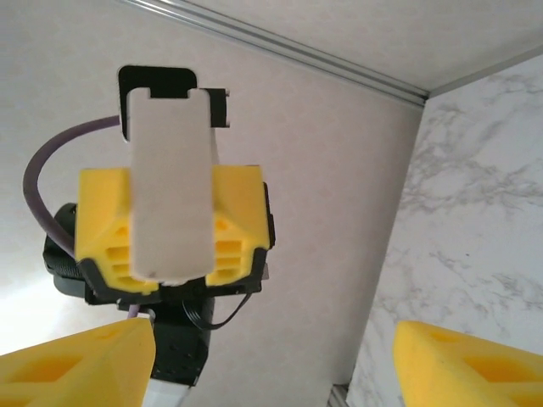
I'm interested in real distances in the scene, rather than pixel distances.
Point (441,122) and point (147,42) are six hundred twenty millimetres apart.
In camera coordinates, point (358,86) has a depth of seven hundred seventy-three millimetres.
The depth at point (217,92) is one hundred eighty-five millimetres.
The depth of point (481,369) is seventy millimetres.
